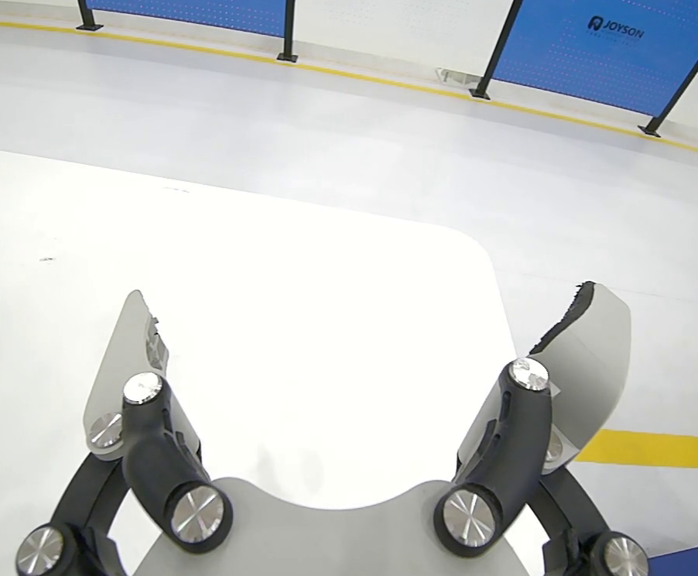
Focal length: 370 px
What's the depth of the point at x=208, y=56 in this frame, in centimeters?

About 236.6 cm.

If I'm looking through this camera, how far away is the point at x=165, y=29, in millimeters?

Roughly 2392 mm.

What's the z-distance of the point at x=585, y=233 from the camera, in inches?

Somewhere near 70.4 in.

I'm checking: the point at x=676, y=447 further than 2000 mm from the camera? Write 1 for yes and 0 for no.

0

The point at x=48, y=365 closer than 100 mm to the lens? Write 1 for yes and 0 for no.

0

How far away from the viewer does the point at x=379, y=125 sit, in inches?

It's 83.1 in away.

